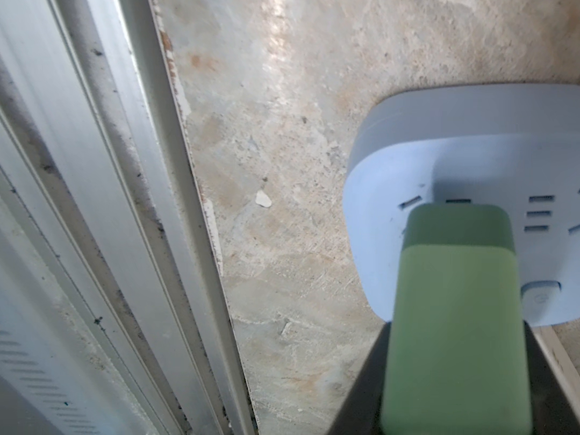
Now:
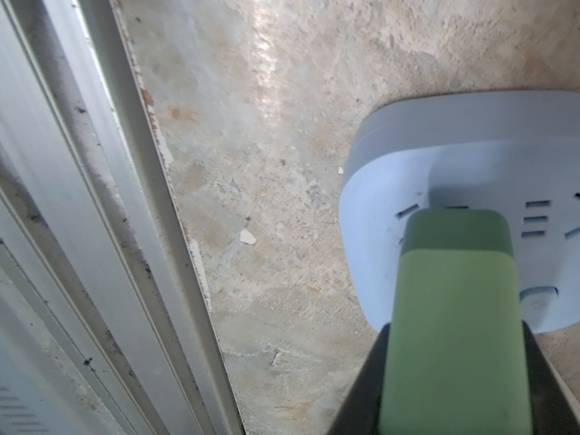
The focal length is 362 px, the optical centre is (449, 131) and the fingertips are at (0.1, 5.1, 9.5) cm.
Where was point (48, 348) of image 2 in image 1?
[59, 304]
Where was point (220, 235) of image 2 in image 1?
[236, 196]
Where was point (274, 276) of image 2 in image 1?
[288, 242]
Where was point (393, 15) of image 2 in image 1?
out of view
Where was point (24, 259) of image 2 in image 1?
[37, 210]
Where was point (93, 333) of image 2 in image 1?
[104, 291]
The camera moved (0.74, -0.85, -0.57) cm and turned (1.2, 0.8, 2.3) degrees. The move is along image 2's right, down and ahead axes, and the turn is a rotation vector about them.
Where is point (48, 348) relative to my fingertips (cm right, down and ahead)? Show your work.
Match in image 1: (59, 304)
Lens distortion: small, but non-square pixels can throw off triangulation
Depth by eye ~ 16.7 cm
Right of the camera ~ -18.6 cm
Down from the camera ~ 9.3 cm
Offset = (right, down, depth) - fingertips = (-18.6, 9.3, 16.7) - (0.1, 5.1, 9.5) = (-18.7, 4.2, 7.2) cm
If I closed now, would that point be between the fingertips? no
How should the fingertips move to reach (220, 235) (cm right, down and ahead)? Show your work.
Match in image 1: (236, 196)
Lens distortion: small, but non-square pixels can throw off triangulation
Depth by eye ~ 13.6 cm
Right of the camera ~ -8.6 cm
Down from the camera ~ 3.6 cm
Offset = (right, down, depth) - fingertips = (-8.6, 3.6, 13.6) - (0.1, 5.1, 9.5) = (-8.7, -1.5, 4.1) cm
If I closed now, would that point be between the fingertips? no
